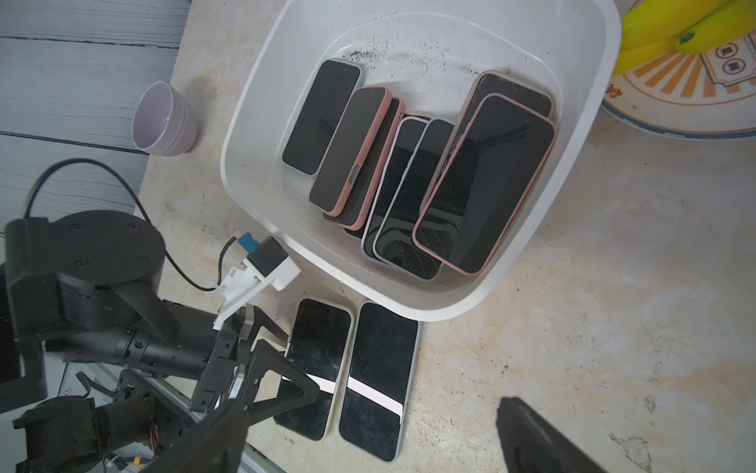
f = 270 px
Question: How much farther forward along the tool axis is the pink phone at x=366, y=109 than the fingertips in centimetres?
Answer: That'd be 29.0 cm.

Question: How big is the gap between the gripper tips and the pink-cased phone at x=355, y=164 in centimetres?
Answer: It's 25.8 cm.

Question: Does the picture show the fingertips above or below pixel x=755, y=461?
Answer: In the picture, the fingertips are above pixel x=755, y=461.

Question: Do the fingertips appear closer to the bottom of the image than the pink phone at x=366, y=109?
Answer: Yes.

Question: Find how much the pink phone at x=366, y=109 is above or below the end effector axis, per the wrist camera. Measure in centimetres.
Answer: Nudge it 8.5 cm up.

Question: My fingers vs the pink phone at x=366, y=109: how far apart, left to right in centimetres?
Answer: About 1.1 cm left, I think.

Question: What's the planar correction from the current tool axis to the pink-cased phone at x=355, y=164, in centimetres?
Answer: Move 2.3 cm left and 3.1 cm up.

